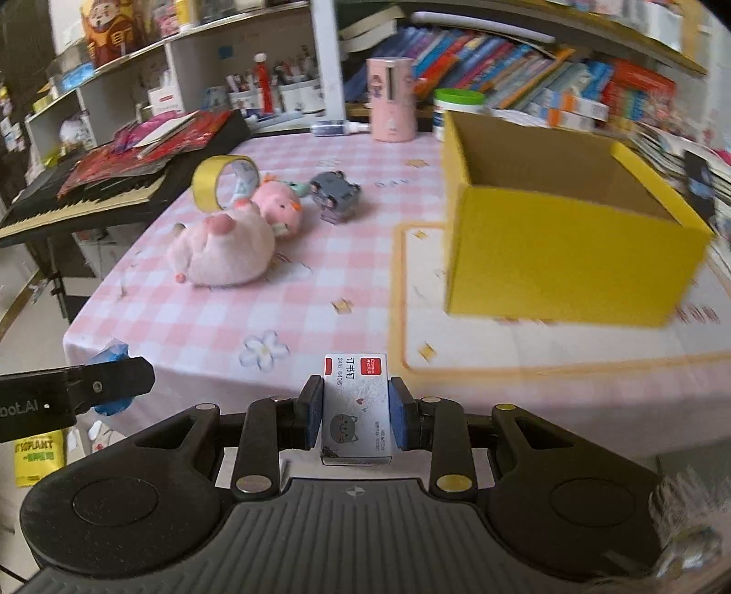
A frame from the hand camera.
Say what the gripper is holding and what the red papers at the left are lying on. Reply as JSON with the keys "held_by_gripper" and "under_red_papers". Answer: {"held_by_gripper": "small white box with a cat drawing", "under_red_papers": "piano keyboard"}
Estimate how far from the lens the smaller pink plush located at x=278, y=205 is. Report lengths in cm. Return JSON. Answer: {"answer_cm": 35.5}
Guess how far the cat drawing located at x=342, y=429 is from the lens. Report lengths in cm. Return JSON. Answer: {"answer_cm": 12.0}
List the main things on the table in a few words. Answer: Yellow box, pink plush toys, grey toy, roll of tape, pink canister
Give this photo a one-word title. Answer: Gripping
